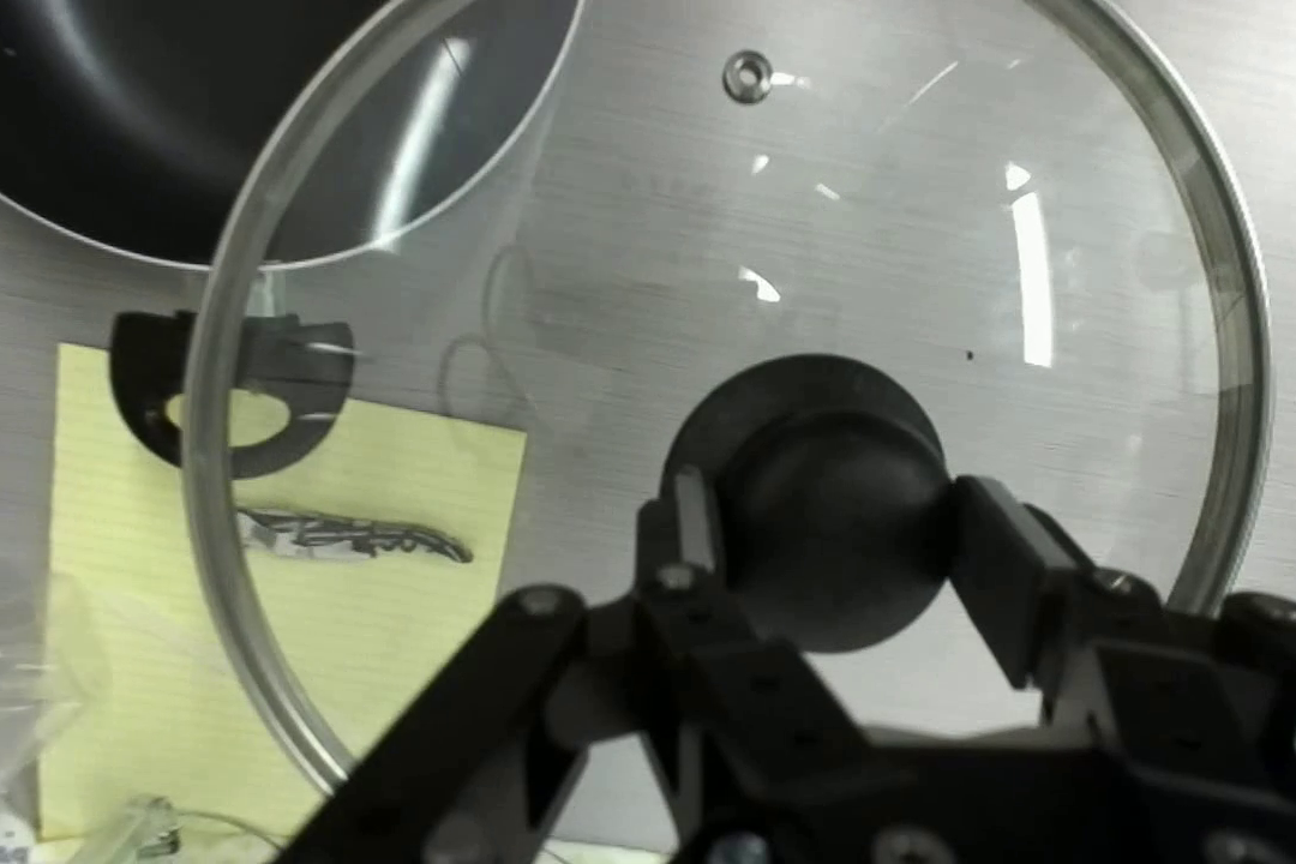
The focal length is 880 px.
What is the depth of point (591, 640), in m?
0.117
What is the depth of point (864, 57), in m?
0.388
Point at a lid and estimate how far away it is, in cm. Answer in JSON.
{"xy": [895, 184], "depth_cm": 40.6}
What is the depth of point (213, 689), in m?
0.449
